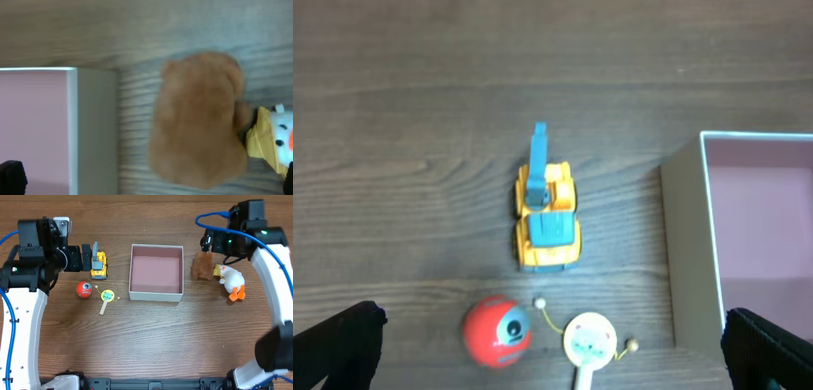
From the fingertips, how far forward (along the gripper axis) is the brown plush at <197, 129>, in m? That'd be 0.096 meters.
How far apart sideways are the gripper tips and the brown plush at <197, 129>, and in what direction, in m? Should be 0.034 meters to the right.
